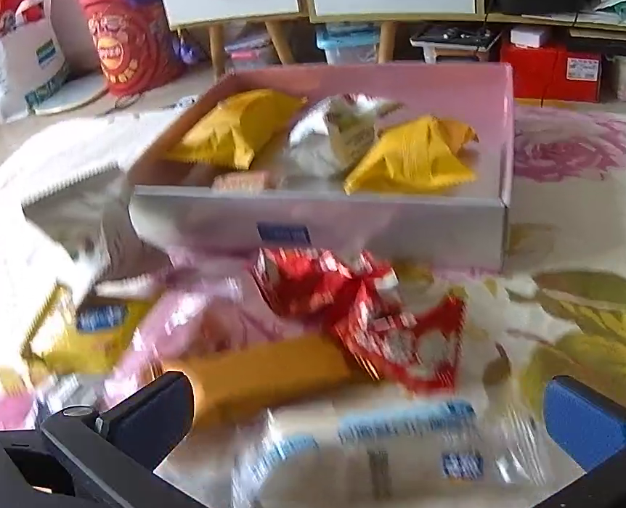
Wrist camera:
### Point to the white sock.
The camera can't see the white sock from here.

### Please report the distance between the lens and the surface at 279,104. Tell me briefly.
The depth is 42.8 cm.

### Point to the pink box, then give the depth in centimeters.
372,223, 28.7 cm

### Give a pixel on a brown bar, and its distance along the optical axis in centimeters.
263,378, 23.8 cm

